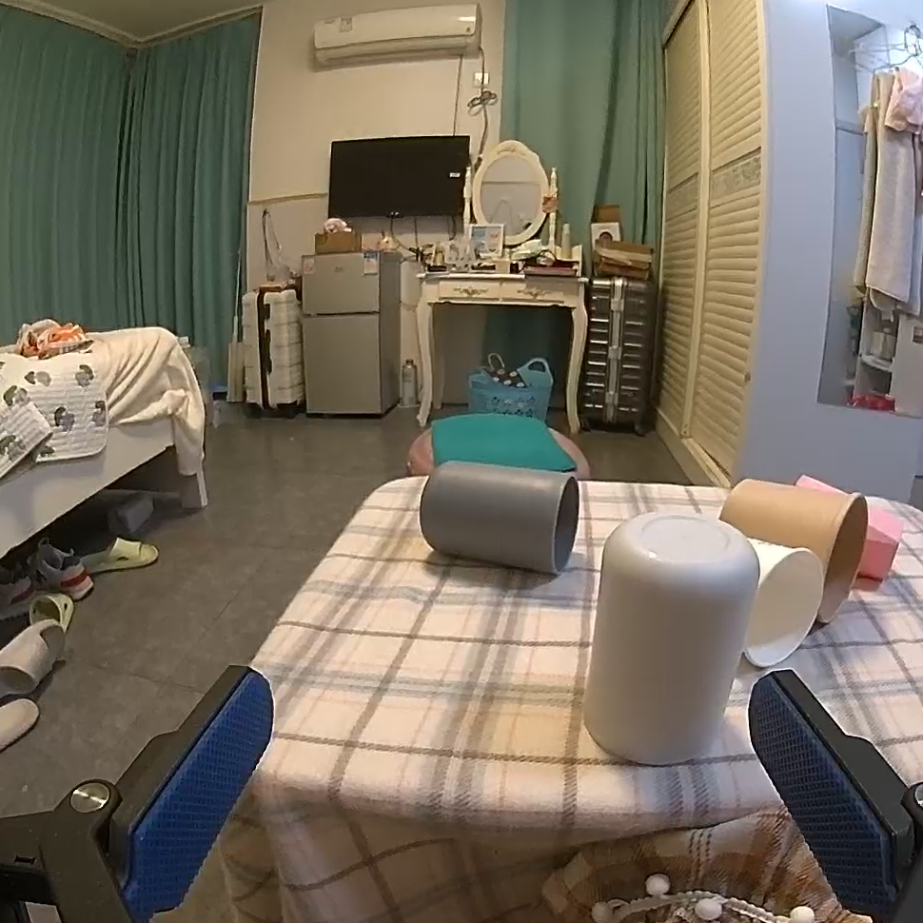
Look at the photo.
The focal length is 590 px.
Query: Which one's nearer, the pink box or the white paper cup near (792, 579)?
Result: The white paper cup
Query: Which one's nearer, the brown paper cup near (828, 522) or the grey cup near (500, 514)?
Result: The brown paper cup
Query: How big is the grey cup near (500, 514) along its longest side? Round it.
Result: 12 centimetres
